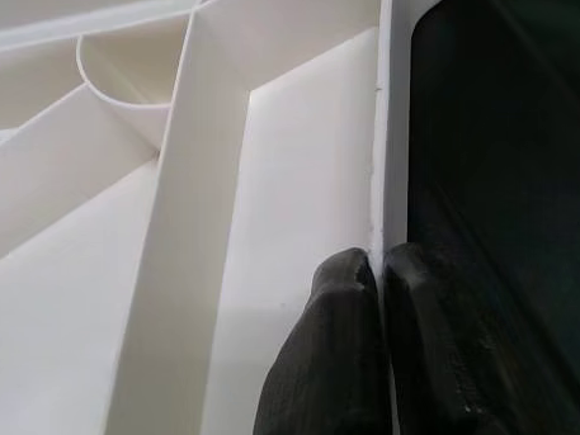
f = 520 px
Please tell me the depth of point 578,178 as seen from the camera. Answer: From where the picture was taken, point 578,178 is about 129 millimetres away.
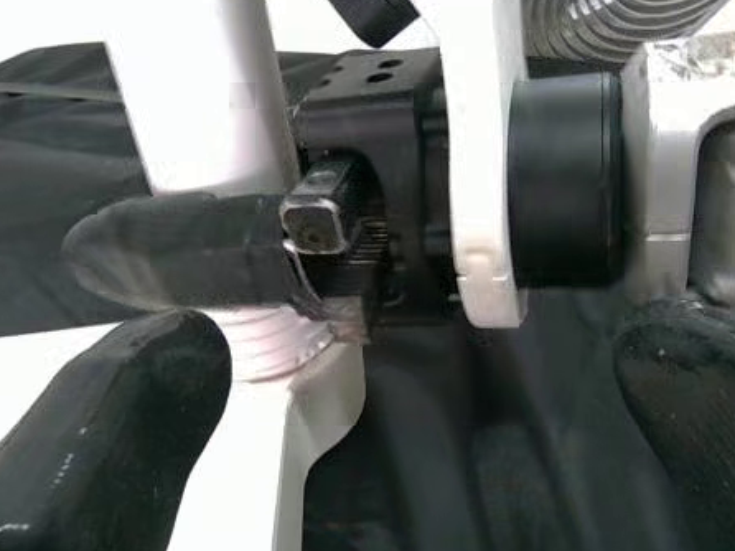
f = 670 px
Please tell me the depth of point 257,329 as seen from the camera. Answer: From where the picture was taken, point 257,329 is about 170 millimetres away.
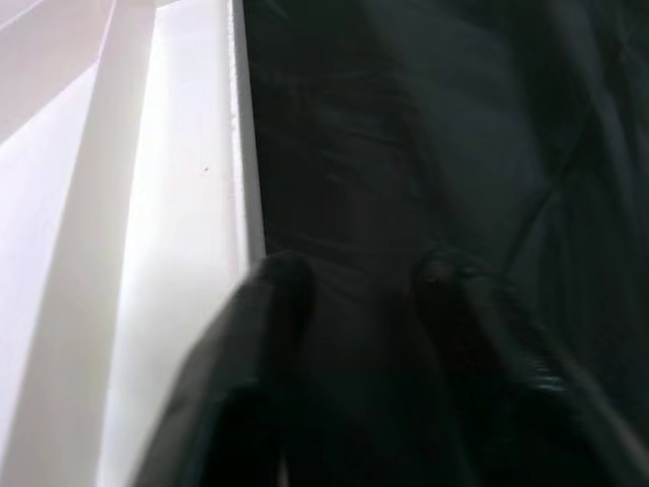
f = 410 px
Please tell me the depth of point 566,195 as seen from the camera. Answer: From where the picture was taken, point 566,195 is about 142 millimetres away.
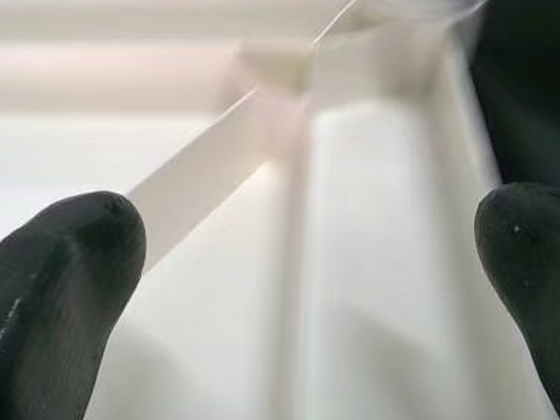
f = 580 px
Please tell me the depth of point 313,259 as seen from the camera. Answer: From where the picture was taken, point 313,259 is about 162 millimetres away.
